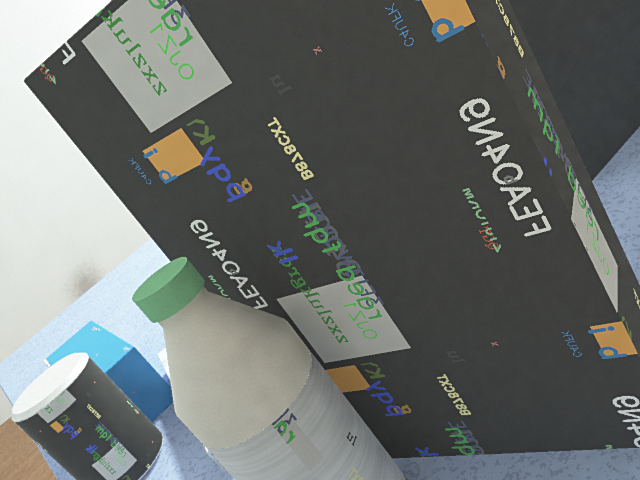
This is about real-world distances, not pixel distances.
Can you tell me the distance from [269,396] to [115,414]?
0.285 m

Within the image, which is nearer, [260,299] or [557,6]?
[260,299]

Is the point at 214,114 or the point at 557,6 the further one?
the point at 557,6

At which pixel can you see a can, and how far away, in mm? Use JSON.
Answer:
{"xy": [87, 422], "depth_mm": 471}

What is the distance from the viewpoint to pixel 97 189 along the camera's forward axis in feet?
10.723

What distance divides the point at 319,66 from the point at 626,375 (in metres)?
0.183

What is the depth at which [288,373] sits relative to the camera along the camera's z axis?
0.865 ft

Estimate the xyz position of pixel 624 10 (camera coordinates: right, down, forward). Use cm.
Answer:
(25.6, -19.3, 49.6)

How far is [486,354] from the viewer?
27.7cm

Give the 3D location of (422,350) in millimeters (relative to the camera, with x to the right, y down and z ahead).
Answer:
(51, 55, 291)

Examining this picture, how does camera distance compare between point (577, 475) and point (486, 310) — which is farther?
point (577, 475)

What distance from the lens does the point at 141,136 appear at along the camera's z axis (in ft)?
0.910

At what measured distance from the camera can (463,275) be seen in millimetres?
254

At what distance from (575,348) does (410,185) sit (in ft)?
0.336

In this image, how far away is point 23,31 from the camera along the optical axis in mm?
3028

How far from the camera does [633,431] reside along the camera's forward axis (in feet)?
0.887

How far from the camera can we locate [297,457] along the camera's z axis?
26.6cm

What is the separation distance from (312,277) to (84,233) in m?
3.252
